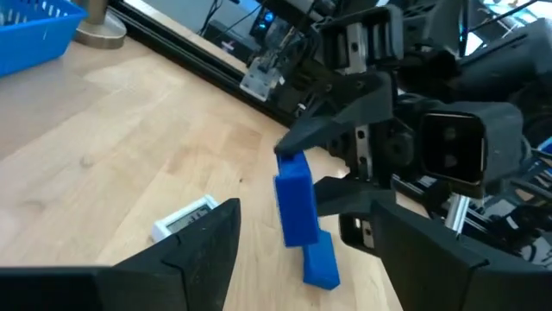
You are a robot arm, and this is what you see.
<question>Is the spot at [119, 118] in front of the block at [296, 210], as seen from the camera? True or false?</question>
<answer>False</answer>
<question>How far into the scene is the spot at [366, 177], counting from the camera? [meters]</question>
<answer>0.204 meters.</answer>
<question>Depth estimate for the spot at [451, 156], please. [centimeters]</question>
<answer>That's 18.4 centimeters.</answer>
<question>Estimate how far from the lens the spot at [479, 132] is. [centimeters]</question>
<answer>16.6 centimeters or so.</answer>
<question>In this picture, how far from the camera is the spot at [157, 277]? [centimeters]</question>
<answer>The depth is 4.9 centimeters.</answer>
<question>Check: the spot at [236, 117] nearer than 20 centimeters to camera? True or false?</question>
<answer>False</answer>
